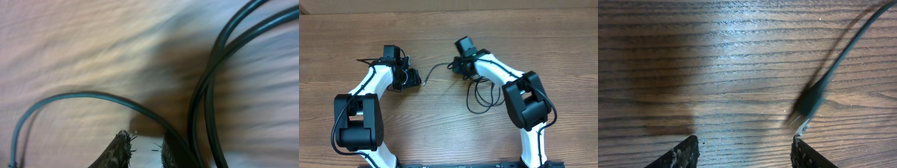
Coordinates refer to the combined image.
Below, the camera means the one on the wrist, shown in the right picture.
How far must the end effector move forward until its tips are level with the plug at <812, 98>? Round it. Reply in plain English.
The approach-axis offset between the TCP and the plug at <812, 98> is 0.04 meters.
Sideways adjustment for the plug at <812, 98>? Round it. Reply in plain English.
To line the gripper up with the plug at <812, 98>, it needs to move 0.05 meters right.
